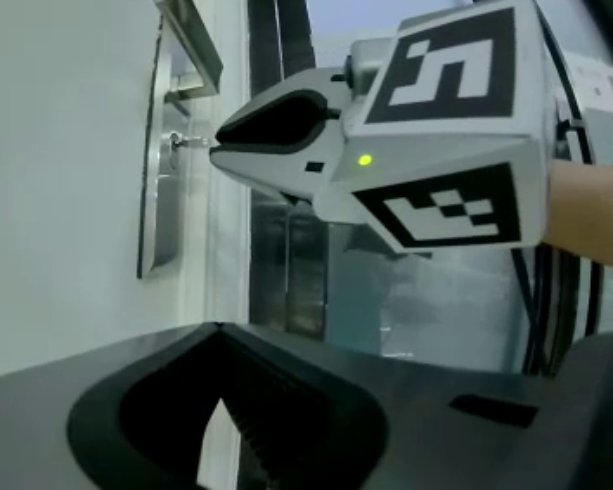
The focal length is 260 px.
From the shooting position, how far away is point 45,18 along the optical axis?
58mm

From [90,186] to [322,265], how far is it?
0.619m

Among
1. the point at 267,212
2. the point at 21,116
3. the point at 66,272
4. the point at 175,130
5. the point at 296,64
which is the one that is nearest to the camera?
the point at 21,116

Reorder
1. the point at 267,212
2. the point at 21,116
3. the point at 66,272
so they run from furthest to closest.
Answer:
the point at 267,212
the point at 66,272
the point at 21,116

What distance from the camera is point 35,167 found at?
7.9 centimetres

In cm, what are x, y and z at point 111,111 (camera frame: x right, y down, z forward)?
(-13.4, -9.3, 13.3)

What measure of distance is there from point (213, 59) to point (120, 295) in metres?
0.217

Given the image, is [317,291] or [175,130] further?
[317,291]

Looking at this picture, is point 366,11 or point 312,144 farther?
point 366,11

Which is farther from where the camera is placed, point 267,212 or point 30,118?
point 267,212

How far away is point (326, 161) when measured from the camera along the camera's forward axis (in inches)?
5.59

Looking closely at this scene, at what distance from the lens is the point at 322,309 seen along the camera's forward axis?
28.26 inches

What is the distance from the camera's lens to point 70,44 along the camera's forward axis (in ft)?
0.266

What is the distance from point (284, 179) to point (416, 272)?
26.16 inches

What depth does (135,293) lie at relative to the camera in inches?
7.36

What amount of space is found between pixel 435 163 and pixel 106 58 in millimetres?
208

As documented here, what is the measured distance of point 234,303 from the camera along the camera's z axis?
36.1 centimetres

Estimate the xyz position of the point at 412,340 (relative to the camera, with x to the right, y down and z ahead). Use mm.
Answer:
(296, 261, 738)

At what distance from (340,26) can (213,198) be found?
770 mm

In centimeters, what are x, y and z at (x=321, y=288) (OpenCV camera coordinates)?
(4.0, 11.3, 71.4)

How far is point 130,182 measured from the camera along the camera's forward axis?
171mm

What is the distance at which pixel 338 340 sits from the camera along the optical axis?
0.732 m
